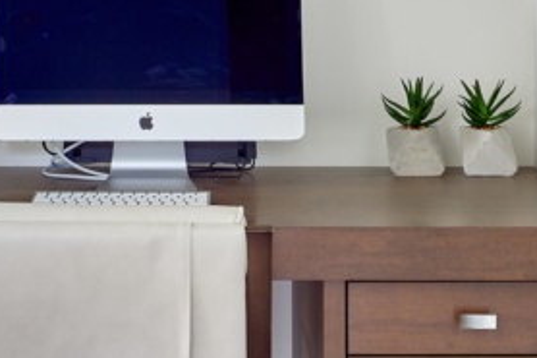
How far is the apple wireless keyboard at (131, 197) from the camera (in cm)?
154.2
